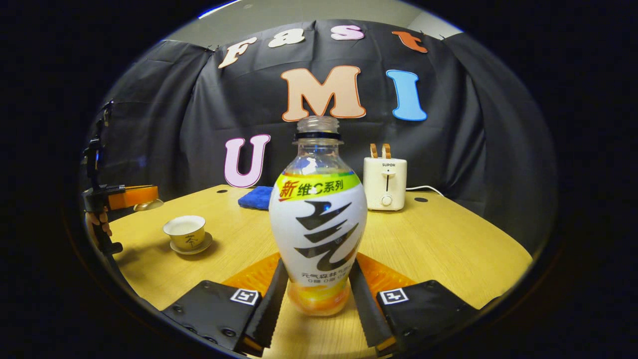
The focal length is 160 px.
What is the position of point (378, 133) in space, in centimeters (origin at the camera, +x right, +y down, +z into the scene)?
(27.7, -26.4, 68.0)

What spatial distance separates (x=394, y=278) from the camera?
0.281 ft

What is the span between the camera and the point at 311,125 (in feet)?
0.311

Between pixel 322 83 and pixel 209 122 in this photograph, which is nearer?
pixel 322 83

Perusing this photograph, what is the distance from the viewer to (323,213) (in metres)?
0.081

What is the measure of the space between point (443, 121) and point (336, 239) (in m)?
0.918

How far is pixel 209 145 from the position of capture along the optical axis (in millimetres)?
797

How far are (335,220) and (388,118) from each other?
74.8 cm

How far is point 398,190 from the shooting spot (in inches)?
18.03

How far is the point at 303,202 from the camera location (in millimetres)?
83

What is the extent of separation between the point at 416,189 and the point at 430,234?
0.472 metres

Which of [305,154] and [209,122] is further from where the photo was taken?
[209,122]

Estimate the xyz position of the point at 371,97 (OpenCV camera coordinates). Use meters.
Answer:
(0.243, -0.457, 0.623)

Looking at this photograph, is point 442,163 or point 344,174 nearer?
point 344,174

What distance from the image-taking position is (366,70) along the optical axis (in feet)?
1.870

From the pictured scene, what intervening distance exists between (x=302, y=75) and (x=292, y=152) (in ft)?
1.495

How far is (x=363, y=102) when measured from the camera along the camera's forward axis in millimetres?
635

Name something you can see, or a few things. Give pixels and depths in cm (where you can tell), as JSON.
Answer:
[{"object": "uncapped water bottle", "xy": [318, 219]}, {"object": "uncovered teacup", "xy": [185, 232]}, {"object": "toaster", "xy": [385, 183], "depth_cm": 46.1}]
